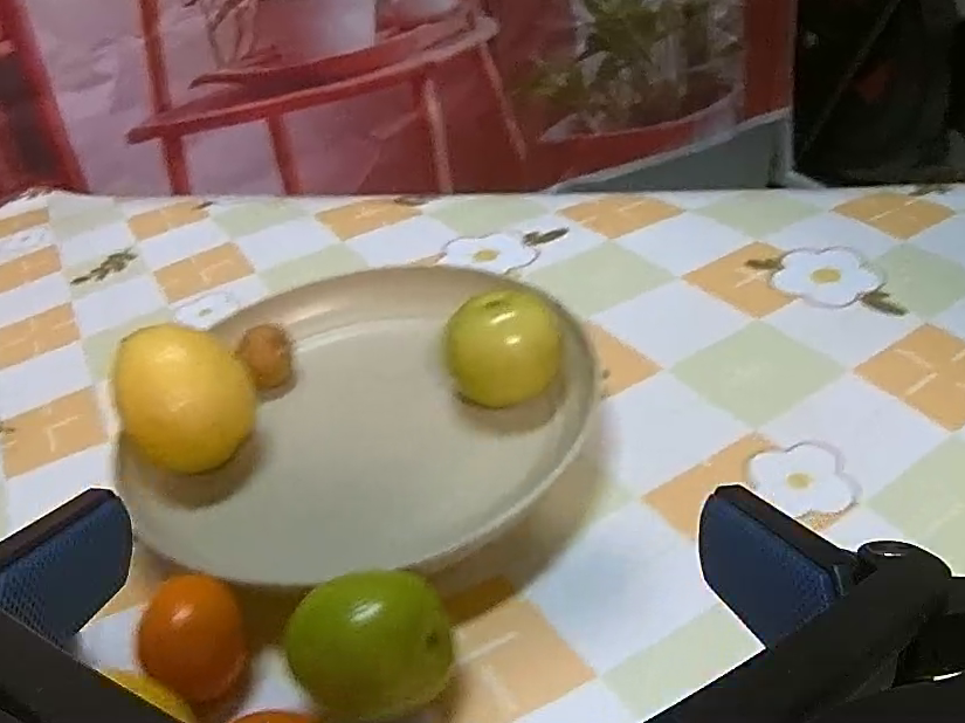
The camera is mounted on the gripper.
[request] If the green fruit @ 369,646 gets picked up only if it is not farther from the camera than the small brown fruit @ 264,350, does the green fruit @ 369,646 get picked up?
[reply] yes
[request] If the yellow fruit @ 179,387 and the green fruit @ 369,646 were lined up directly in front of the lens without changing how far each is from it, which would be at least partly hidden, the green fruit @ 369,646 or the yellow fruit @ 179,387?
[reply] the yellow fruit
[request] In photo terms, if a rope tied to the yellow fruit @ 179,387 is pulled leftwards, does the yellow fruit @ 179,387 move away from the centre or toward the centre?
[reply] away from the centre
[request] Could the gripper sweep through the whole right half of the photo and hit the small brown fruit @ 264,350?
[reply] no
